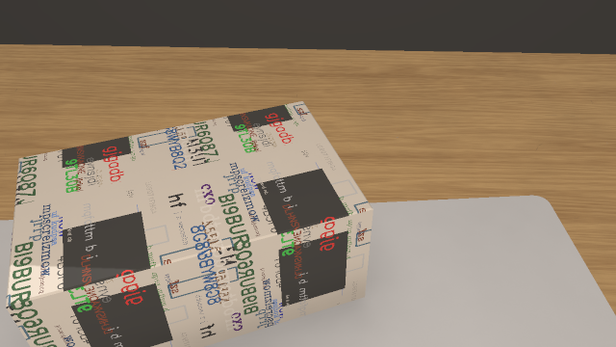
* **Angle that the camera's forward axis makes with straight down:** 50 deg
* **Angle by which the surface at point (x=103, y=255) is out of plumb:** 90 deg
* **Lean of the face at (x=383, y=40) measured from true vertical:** 0 deg
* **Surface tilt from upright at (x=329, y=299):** 0 deg
